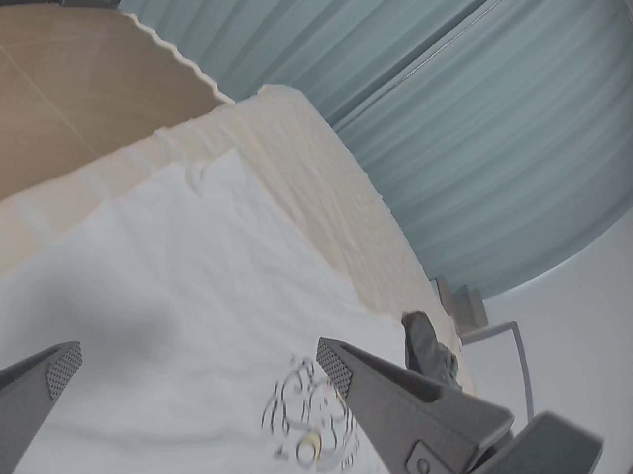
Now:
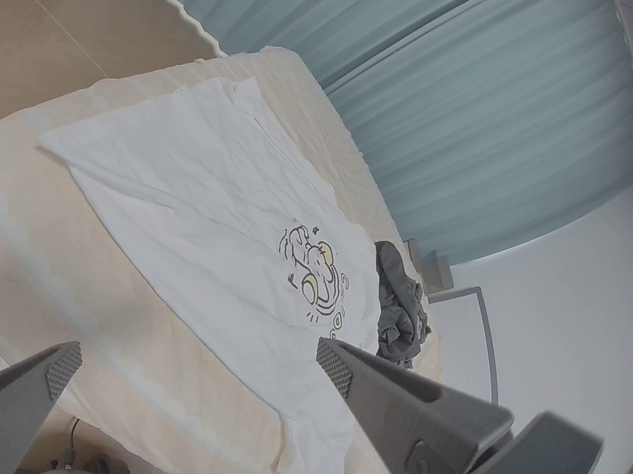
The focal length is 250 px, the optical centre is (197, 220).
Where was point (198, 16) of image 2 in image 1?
[194, 57]
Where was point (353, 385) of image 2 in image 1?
on the gripper
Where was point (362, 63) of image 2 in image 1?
[372, 91]
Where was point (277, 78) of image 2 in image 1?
[275, 130]
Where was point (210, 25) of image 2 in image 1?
[208, 66]
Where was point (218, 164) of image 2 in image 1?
[161, 330]
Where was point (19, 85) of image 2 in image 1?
out of view
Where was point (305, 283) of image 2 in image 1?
[301, 446]
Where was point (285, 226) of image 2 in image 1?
[276, 379]
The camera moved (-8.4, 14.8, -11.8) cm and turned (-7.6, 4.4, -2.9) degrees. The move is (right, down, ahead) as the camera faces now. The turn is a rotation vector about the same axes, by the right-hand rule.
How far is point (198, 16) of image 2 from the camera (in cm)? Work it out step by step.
Same point in image 1: (194, 57)
Lens distortion: too large to triangulate
Depth ≈ 142.3 cm
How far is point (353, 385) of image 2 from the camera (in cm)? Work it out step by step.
Same point in image 1: it moves with the camera, so can't triangulate
Depth ≈ 6.5 cm
